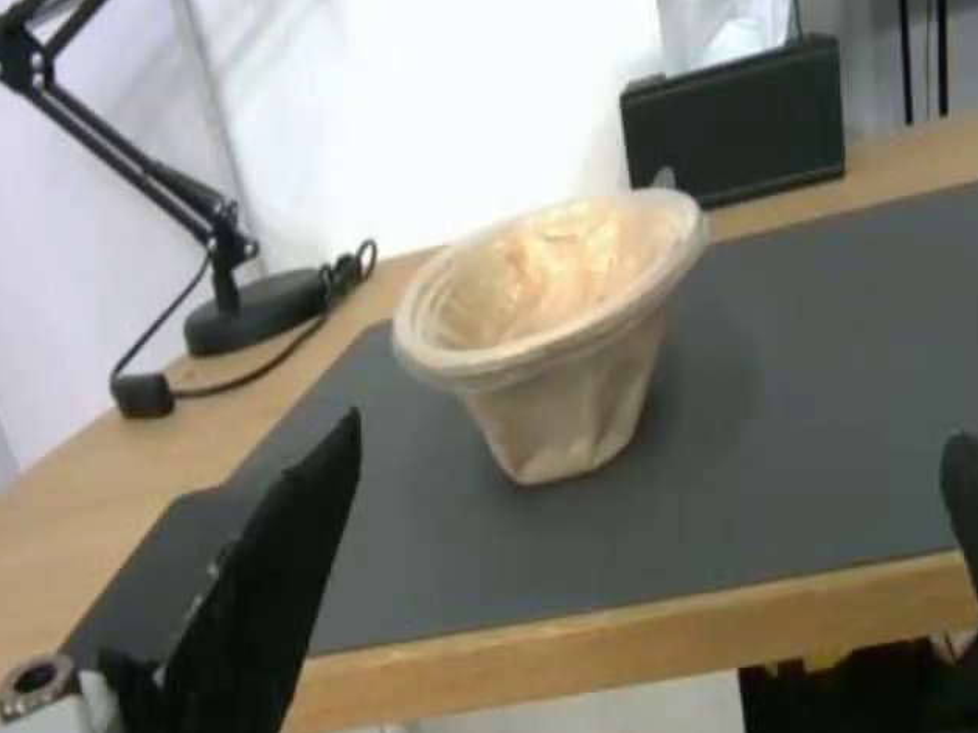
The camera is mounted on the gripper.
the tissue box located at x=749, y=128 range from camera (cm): 67.5
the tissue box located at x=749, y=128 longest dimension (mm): 190
